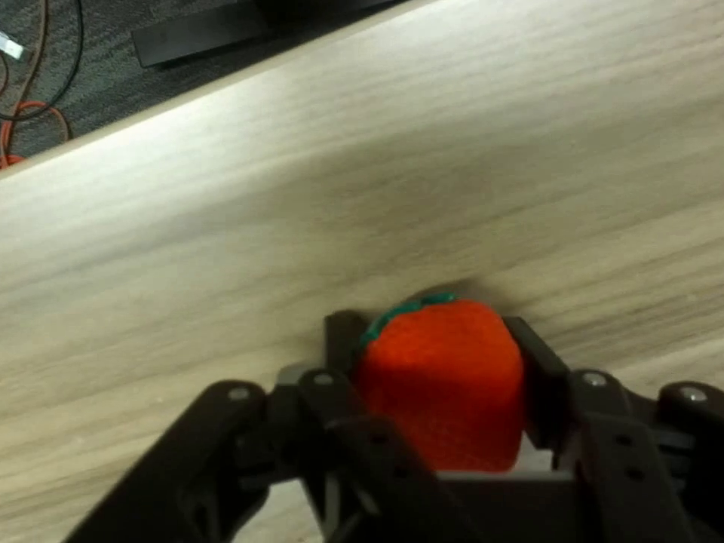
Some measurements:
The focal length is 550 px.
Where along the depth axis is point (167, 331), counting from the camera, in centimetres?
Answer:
17.1 centimetres
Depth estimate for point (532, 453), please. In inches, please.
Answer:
7.3 inches
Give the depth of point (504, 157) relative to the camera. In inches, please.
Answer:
6.4 inches
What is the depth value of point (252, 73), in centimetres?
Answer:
15.4 centimetres
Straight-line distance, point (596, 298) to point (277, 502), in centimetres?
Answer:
12.3 centimetres
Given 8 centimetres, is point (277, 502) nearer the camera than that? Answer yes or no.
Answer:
No
